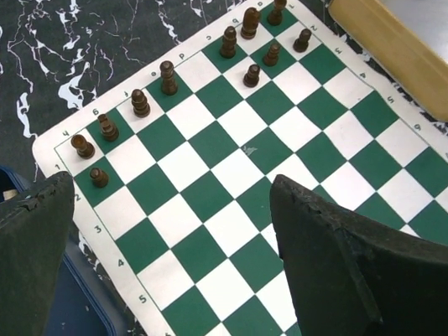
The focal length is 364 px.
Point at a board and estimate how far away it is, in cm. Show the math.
Position in the image: (242, 122)
Edge pixels: (118, 290), (404, 100)
Apparent size = sqrt((404 - 118)^2 + (290 - 100)^2) = 343 px
Real size ≈ 33.3 cm
Depth = focal length * real size / apparent size = 364 * 33.3 / 343 = 35.3 cm
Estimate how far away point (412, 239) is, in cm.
8.4
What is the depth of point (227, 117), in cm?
36.5
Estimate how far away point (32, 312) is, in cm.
10.7
